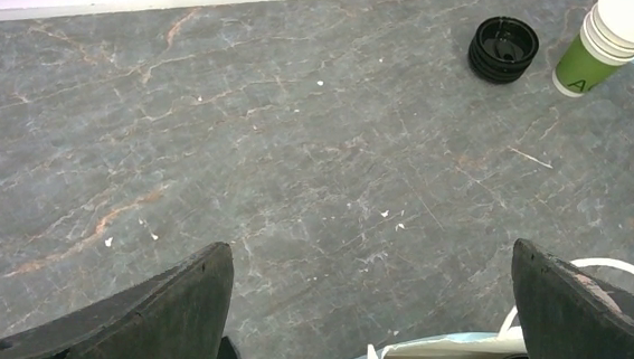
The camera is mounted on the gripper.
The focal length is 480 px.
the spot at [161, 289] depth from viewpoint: 10.7 centimetres
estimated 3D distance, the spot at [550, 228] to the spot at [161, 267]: 48.2 centimetres
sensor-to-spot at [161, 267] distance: 55.2 centimetres
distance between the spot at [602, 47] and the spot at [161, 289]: 66.3 centimetres
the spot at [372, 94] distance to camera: 66.7 centimetres
